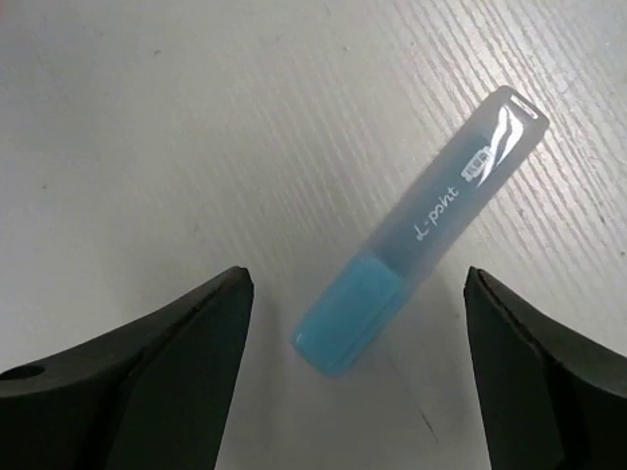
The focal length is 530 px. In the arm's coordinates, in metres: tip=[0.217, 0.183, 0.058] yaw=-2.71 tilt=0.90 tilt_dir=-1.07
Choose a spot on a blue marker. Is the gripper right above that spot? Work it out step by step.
Blue marker: pixel (413, 236)
Where the gripper would land: (368, 273)
Gap right in the image ≈ 0.016 m
Gap up in the image ≈ 0.013 m
Image right, in the arm's axes = (cos(yaw), sin(yaw)) = (cos(-2.71), sin(-2.71)) = (-0.908, -0.418)
Image up, in the arm's axes = (-sin(yaw), cos(yaw)) = (0.418, -0.908)
Move = gap right * image right + gap up * image up = 0.016 * (-0.908, -0.418) + 0.013 * (0.418, -0.908) = (-0.009, -0.018) m
Target = tip + move = (0.217, 0.183) + (-0.009, -0.018) = (0.208, 0.165) m
Length of the move = sqrt((-0.009)^2 + (-0.018)^2) = 0.02012 m
Lined up (within 0.02 m)? 0.02012 >= 0.02, so no
